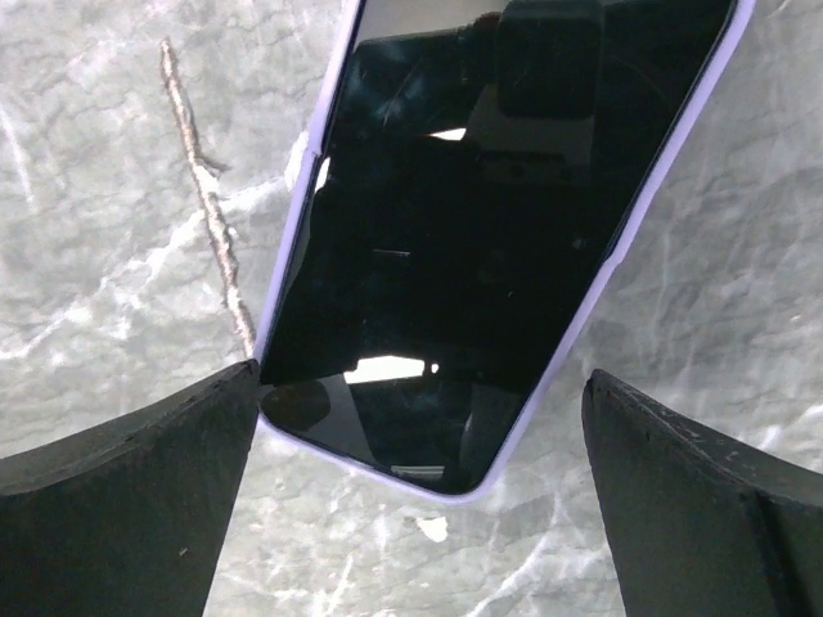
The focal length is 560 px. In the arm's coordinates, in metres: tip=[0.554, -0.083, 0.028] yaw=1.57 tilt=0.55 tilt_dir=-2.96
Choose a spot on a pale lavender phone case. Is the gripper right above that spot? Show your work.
Pale lavender phone case: at (718, 57)
Spot straight below the gripper: (419, 377)
Offset right in the picture ≈ 0.062 m
Offset up in the picture ≈ 0.079 m
Picture right, in the arm's axes = (cos(yaw), sin(yaw)) = (cos(1.57), sin(1.57)) = (0.001, 1.000)
Picture up, in the arm's axes = (-sin(yaw), cos(yaw)) = (-1.000, 0.001)
Move = offset right × picture right + offset up × picture up = 0.062 × (0.001, 1.000) + 0.079 × (-1.000, 0.001) = (-0.079, 0.062) m
Goal = tip + move = (0.554, -0.083) + (-0.079, 0.062) = (0.475, -0.021) m
Distance to move = √((-0.079)² + 0.062²) = 0.100 m
Lined up (within 0.02 m)? 0.100 ≥ 0.02, so no
